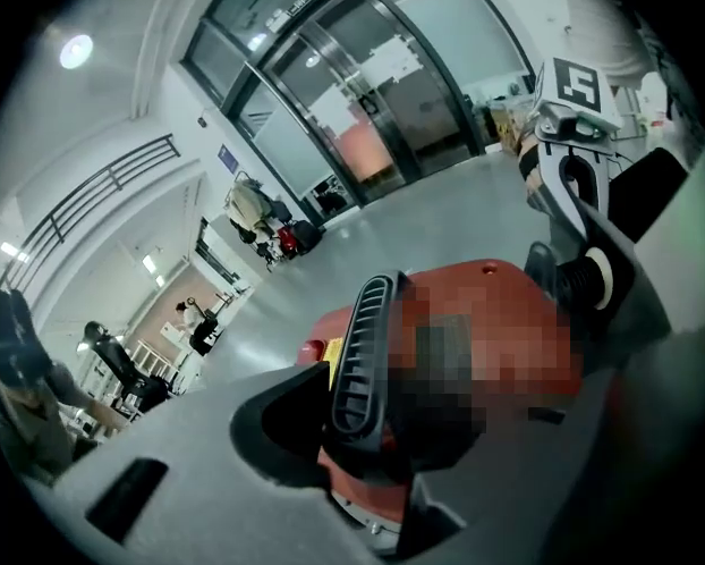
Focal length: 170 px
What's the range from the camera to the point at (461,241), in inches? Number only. 29.5
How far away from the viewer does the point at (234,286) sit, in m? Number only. 6.080
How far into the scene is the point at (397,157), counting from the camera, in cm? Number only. 178.8
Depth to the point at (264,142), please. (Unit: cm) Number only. 204.0
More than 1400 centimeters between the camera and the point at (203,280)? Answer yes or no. No.
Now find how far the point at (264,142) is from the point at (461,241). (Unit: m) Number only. 3.046
